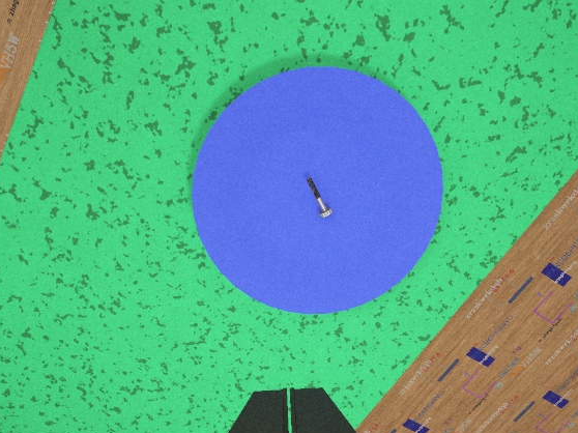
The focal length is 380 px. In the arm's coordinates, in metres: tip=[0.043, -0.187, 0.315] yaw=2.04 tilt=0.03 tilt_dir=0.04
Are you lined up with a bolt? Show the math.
Bolt: at (319, 199)
Where the gripper would land: (282, 186)
Error right in the image ~ 0.038 m
Error up in the image ~ -0.014 m
Image right, in the arm's axes = (cos(yaw), sin(yaw)) = (cos(2.04), sin(2.04)) = (-0.452, 0.892)
Image up, in the arm's axes = (-sin(yaw), cos(yaw)) = (-0.892, -0.452)
Move = error right * image right + error up * image up = 0.038 * (-0.452, 0.892) + (-0.014) * (-0.892, -0.452) = (-0.005, 0.040) m
Target = tip + move = (0.043, -0.187) + (-0.005, 0.040) = (0.038, -0.147) m
Length of the move = sqrt((-0.005)**2 + 0.040**2) = 0.040 m
Lined up (within 0.02 m)? 0.040 >= 0.02, so no
